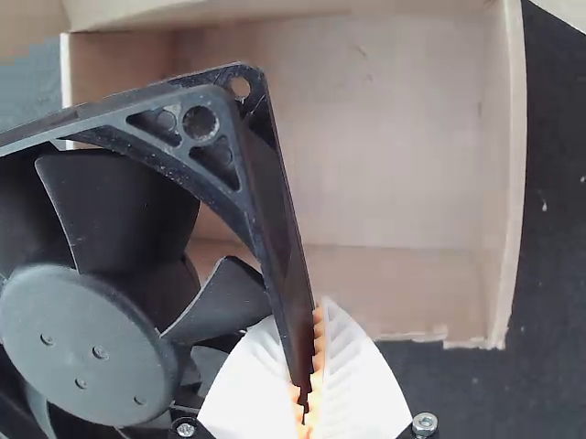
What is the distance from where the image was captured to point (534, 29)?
8.11 inches

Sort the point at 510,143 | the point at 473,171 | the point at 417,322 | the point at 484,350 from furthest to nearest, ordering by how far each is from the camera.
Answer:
the point at 484,350
the point at 473,171
the point at 417,322
the point at 510,143

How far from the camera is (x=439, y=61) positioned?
0.224m

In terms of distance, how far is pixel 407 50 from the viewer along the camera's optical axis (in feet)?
0.745

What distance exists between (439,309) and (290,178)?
0.355ft

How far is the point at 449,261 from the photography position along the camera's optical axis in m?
0.241

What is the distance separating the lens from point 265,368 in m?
0.115

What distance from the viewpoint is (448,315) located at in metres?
0.193

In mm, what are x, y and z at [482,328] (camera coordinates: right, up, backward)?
(70, -38, -180)

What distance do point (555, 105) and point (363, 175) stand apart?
109mm

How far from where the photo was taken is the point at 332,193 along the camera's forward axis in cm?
26.0

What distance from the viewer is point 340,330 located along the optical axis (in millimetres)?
128

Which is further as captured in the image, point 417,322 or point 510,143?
point 417,322

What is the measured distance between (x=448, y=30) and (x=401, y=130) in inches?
2.26

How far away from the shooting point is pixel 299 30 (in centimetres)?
23.8

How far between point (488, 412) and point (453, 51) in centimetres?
21.5

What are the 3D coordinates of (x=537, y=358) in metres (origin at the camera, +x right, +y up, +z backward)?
(0.140, -0.075, -0.258)

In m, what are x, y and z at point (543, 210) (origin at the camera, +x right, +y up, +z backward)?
(0.126, 0.010, -0.233)

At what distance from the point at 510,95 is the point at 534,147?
0.089m

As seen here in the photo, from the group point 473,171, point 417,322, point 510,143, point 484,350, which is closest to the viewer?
point 510,143

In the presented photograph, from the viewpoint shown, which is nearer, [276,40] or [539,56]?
[539,56]

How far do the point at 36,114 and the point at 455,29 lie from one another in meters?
0.272

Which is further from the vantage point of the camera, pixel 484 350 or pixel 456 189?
pixel 484 350
